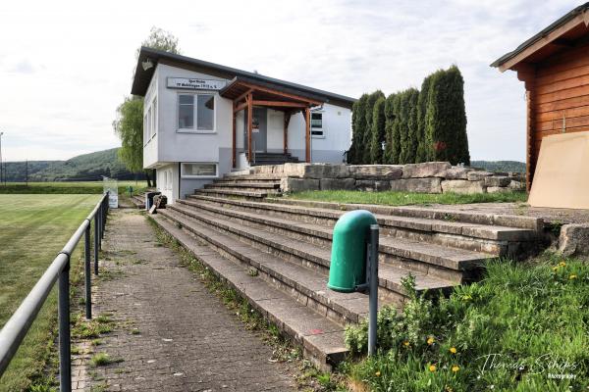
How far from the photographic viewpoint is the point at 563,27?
294 inches

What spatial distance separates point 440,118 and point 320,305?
1145 centimetres

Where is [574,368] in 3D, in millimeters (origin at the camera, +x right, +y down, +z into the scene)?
(1520, 939, 2631)

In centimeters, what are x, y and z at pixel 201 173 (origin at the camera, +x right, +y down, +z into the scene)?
(-398, -95, 2084)

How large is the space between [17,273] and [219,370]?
560 centimetres

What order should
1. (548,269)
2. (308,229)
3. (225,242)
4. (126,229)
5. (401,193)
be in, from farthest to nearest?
(126,229) > (401,193) > (225,242) > (308,229) > (548,269)

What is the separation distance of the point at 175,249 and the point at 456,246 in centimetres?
730

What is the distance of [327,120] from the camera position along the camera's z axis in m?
23.3

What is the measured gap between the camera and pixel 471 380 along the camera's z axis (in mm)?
2799

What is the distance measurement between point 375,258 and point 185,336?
7.52 ft

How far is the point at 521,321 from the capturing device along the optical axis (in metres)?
3.18

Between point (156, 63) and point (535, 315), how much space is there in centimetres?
2110

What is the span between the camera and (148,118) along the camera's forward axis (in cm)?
2675

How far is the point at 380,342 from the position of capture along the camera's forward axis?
11.1ft

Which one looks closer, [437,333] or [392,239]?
[437,333]

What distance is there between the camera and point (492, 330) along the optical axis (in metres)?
3.13

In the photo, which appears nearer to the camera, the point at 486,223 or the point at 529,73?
the point at 486,223

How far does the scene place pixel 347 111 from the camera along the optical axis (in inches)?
941

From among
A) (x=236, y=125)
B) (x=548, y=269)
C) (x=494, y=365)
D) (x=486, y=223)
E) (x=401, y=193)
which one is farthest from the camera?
(x=236, y=125)

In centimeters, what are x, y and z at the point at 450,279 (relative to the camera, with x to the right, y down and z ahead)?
(127, 69, 397)

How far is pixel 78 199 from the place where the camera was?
3462 centimetres

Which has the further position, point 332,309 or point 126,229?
point 126,229

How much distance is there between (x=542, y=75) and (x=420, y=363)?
7.57 metres
